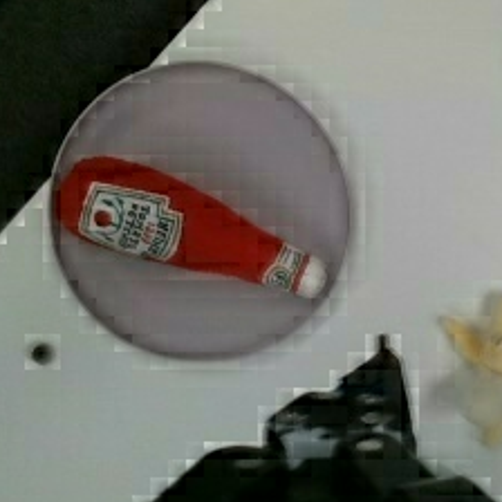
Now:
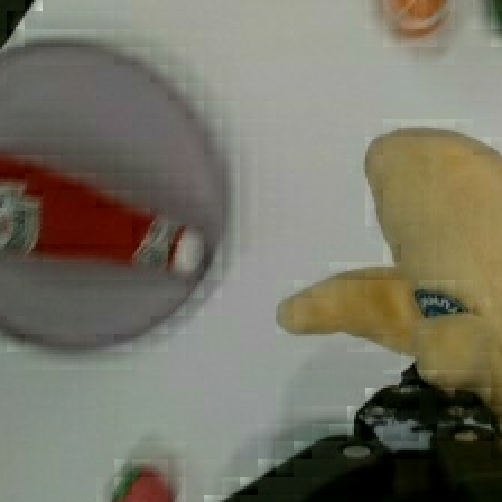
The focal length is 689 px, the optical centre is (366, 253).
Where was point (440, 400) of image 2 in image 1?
on the gripper
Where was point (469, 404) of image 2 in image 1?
on the gripper
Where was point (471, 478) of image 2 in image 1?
on the gripper
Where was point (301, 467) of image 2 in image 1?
on the gripper
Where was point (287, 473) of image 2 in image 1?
on the gripper
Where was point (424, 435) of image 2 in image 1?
on the gripper
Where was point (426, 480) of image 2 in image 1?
on the gripper
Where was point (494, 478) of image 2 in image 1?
on the gripper
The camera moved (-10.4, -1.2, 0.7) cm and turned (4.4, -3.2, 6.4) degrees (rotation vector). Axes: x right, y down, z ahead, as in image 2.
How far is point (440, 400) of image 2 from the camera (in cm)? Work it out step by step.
Same point in image 1: it moves with the camera, so can't triangulate
Estimated depth ≈ 13.6 cm
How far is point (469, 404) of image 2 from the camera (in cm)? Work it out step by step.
Same point in image 1: it moves with the camera, so can't triangulate
Estimated depth ≈ 13.1 cm
